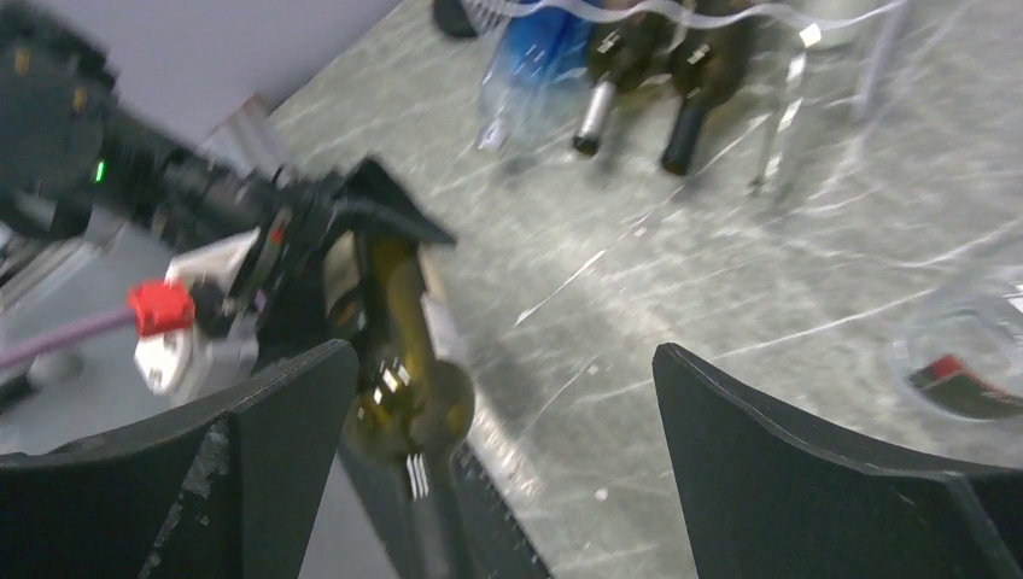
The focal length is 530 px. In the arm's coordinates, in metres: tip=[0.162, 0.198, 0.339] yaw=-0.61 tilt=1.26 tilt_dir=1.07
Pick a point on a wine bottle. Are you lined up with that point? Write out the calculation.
Wine bottle: pixel (410, 415)
Going straight down, the gripper lands at: (637, 445)
Offset right in the image: about -0.084 m
Offset up in the image: about -0.002 m
Image right, in the arm's axes = (cos(yaw), sin(yaw)) = (cos(-0.61), sin(-0.61)) = (0.820, -0.573)
Image up, in the arm's axes = (-sin(yaw), cos(yaw)) = (0.573, 0.820)
Move = offset right * image right + offset up * image up = -0.084 * (0.820, -0.573) + (-0.002) * (0.573, 0.820) = (-0.070, 0.046) m
Target = tip + move = (0.162, 0.198) + (-0.070, 0.046) = (0.092, 0.244) m
Distance to move = sqrt((-0.070)^2 + 0.046^2) = 0.084 m
Lined up (within 0.02 m)? 0.084 >= 0.02, so no
